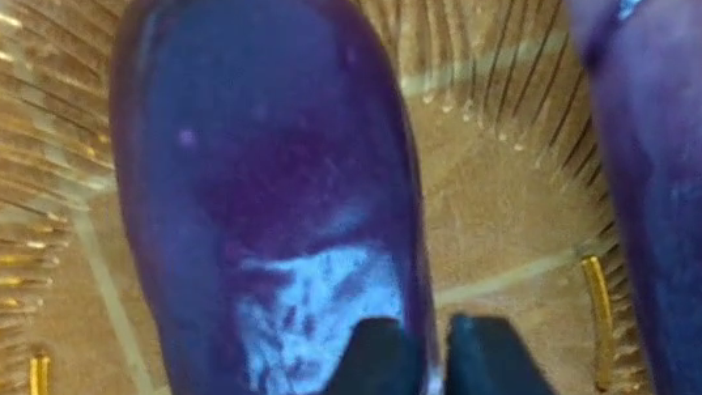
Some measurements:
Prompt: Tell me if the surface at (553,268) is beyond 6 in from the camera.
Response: yes

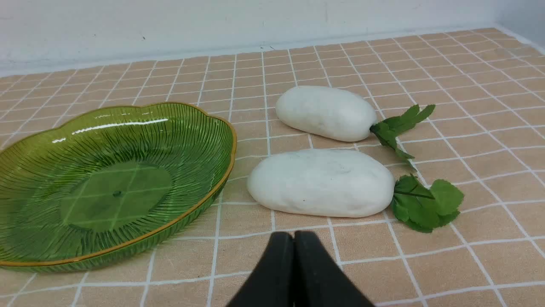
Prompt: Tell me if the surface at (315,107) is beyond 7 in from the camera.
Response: yes

